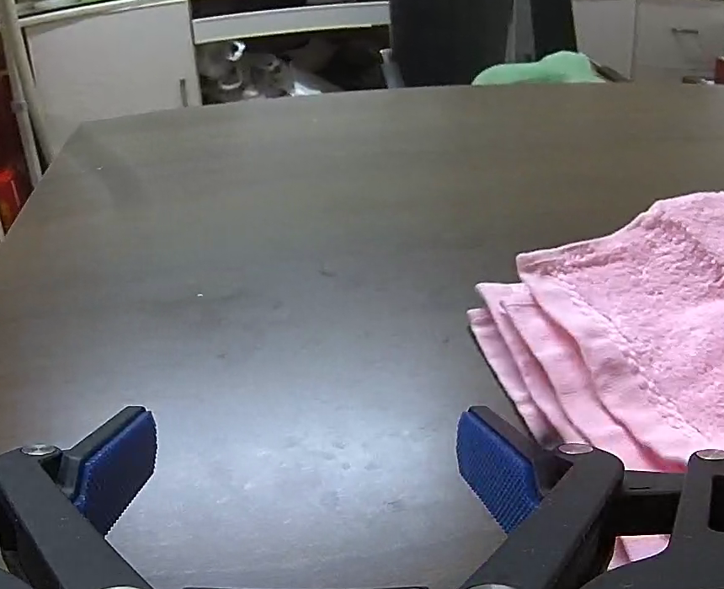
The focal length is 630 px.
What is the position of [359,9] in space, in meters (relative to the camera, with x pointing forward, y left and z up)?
(1.483, -0.002, 0.722)

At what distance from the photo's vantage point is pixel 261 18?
1.423 m

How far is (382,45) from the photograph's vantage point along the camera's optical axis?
5.474 feet

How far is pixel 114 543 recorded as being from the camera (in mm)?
170

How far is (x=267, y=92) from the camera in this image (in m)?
1.553

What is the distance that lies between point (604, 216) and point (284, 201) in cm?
19.5

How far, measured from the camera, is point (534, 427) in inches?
8.35

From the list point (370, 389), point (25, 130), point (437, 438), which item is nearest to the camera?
point (437, 438)

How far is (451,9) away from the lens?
4.311 ft

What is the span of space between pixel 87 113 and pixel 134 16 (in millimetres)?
271

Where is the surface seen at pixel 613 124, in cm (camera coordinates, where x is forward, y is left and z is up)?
(51.5, -22.7, 14.8)

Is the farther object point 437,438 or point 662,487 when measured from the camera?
point 437,438

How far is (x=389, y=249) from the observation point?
32.5 centimetres

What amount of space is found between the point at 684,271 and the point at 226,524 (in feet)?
0.671

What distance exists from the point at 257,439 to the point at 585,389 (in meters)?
0.115

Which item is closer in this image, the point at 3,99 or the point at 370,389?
the point at 370,389

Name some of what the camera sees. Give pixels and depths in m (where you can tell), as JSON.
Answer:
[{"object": "black office chair", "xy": [480, 14], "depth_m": 1.329}, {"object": "pink towel", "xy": [690, 322], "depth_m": 0.221}, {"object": "green cloth", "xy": [539, 69]}, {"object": "dark wooden table", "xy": [295, 246], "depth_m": 0.329}]

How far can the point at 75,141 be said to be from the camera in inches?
19.95
